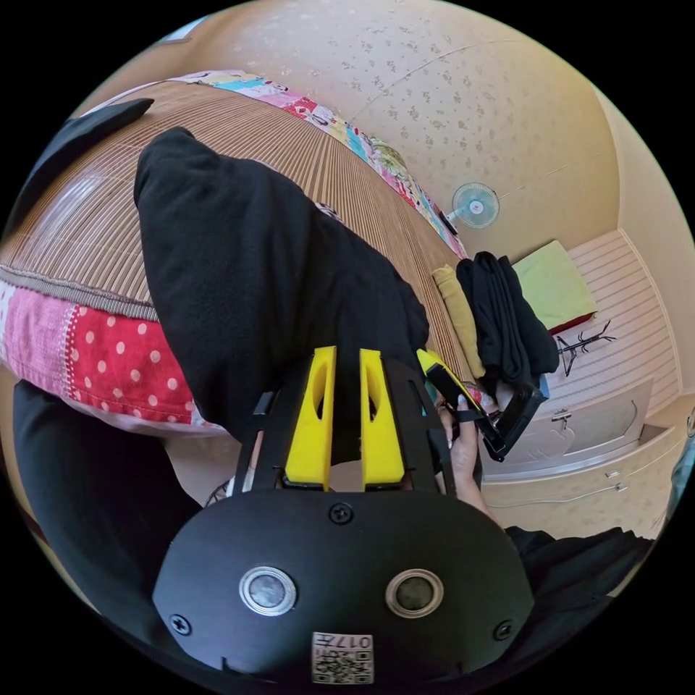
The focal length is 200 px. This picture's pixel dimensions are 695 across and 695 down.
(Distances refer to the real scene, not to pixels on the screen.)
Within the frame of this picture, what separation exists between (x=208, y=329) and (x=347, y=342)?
12.8cm

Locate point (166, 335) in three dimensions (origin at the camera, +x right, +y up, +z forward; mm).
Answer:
(-110, 11, 93)

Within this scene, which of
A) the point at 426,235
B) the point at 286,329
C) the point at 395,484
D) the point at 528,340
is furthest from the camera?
the point at 426,235

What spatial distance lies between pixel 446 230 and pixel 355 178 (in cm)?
114.1

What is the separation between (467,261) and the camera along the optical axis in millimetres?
584

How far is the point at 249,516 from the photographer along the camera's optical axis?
0.042 metres

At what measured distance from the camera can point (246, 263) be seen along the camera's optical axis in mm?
112

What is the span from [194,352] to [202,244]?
7.0cm

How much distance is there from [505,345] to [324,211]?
53.0 cm

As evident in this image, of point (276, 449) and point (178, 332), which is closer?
point (276, 449)

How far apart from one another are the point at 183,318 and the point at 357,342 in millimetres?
155

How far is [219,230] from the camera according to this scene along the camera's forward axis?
10.7cm

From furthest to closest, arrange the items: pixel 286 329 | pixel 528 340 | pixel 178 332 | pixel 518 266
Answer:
pixel 518 266
pixel 528 340
pixel 286 329
pixel 178 332

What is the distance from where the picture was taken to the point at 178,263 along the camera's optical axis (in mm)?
91

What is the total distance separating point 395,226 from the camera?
54.7cm

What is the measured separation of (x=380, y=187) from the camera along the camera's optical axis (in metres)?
0.622

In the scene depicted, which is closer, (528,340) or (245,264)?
(245,264)

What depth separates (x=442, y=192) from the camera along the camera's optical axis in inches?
53.56

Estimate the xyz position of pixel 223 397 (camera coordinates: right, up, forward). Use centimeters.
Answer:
(-7.9, -2.7, 11.1)

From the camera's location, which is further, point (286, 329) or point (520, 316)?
point (520, 316)

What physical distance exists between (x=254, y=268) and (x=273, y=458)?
0.109 m

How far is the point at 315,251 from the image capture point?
0.177m

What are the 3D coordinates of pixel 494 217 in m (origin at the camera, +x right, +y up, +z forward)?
(1.179, 1.109, 1.182)
